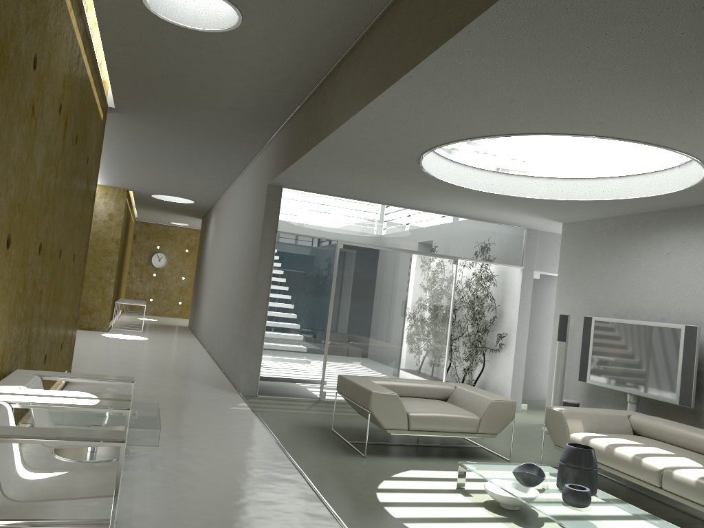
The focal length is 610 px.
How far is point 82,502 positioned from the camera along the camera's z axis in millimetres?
3531

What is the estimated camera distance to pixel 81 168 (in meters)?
5.83

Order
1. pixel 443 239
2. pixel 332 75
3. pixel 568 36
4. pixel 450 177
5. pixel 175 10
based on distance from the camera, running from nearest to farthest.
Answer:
pixel 568 36
pixel 175 10
pixel 332 75
pixel 450 177
pixel 443 239

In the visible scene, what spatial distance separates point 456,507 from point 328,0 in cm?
355

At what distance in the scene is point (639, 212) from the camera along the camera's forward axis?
22.7 feet

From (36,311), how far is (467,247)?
586cm

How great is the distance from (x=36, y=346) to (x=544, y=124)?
13.4 ft

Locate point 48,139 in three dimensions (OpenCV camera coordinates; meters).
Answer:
(-2.01, -0.82, 4.04)

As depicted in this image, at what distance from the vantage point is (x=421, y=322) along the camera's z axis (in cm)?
843

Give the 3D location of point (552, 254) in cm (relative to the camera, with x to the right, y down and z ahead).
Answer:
(302, -14, 920)

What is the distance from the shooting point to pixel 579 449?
13.7 feet

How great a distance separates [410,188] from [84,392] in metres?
4.57

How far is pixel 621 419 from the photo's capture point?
5626 mm

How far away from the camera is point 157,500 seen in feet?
12.2

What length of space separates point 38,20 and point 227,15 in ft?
5.45

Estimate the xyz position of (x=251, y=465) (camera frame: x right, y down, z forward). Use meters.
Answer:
(-0.77, 1.54, 4.67)

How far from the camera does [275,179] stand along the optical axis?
294 inches

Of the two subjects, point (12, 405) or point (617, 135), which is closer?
point (12, 405)

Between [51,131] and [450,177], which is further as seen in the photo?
[450,177]

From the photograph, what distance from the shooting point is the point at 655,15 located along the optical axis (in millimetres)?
2620

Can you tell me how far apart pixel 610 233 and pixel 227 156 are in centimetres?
550

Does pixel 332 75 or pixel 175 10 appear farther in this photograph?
pixel 332 75

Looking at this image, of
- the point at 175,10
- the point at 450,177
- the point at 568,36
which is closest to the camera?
the point at 568,36
